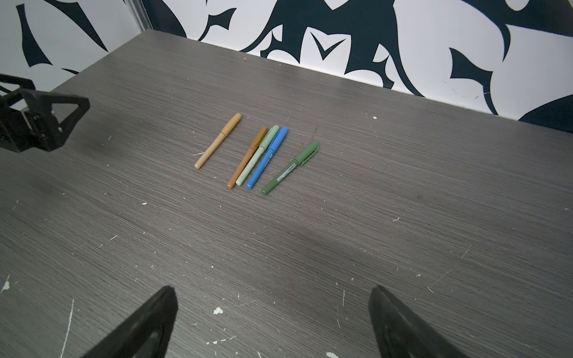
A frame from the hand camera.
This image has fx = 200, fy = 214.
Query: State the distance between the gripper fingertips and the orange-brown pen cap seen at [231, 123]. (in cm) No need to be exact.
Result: 35
